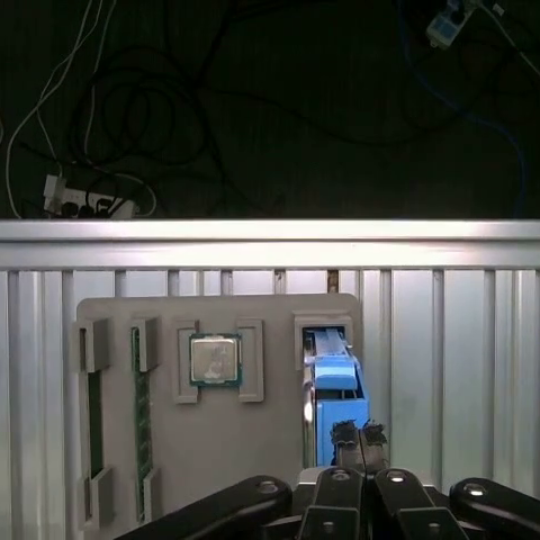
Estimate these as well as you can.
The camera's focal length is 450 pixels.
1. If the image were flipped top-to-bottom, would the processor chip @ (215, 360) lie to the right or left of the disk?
left
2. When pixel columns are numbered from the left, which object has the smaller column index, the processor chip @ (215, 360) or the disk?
the processor chip
